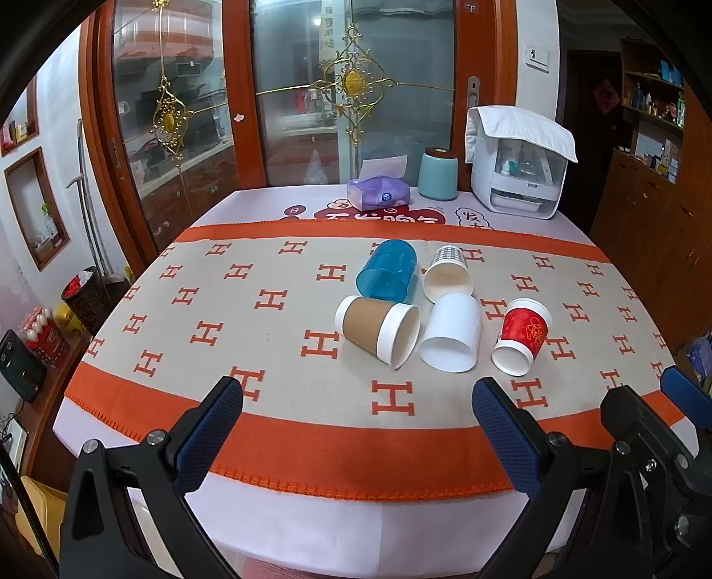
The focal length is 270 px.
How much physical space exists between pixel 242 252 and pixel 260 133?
1.587 ft

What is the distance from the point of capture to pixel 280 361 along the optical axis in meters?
0.32

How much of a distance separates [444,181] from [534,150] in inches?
10.68

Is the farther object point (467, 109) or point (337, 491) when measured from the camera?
point (467, 109)

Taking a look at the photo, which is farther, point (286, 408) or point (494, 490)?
point (286, 408)

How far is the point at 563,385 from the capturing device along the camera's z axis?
269 millimetres

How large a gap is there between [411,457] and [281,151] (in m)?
0.87

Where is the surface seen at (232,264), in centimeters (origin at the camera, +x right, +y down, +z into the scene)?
(-23.1, -7.2, 47.9)

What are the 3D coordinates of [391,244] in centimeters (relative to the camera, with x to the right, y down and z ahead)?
(5.5, -8.7, 40.3)

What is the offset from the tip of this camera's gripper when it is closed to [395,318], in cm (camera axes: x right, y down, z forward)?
(4.2, -1.9, 14.6)

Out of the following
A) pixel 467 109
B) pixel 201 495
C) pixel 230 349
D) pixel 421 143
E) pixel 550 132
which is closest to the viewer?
pixel 201 495

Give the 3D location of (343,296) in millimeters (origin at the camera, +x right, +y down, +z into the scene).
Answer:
(-16, -8, 403)

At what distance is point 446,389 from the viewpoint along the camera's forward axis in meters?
0.29

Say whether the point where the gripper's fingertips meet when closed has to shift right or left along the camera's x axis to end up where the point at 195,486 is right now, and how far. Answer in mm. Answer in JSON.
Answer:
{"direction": "left", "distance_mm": 50}

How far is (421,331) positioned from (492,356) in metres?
0.10

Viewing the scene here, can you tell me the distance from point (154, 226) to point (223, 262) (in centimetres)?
110.8

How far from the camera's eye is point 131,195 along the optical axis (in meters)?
0.85

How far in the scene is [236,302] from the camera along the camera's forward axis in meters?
0.40

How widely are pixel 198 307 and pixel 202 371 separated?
134 mm

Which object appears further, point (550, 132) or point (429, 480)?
point (550, 132)

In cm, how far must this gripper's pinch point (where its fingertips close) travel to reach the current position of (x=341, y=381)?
17.8

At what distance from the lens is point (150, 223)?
1.08m

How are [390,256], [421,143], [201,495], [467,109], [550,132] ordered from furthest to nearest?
[421,143] > [467,109] > [550,132] > [390,256] > [201,495]

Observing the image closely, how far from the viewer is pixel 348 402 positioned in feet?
0.92

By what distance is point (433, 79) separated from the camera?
22.33 inches

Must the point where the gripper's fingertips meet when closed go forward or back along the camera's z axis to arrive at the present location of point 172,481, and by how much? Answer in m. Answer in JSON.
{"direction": "back", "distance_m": 0.081}

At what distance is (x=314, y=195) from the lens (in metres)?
0.72
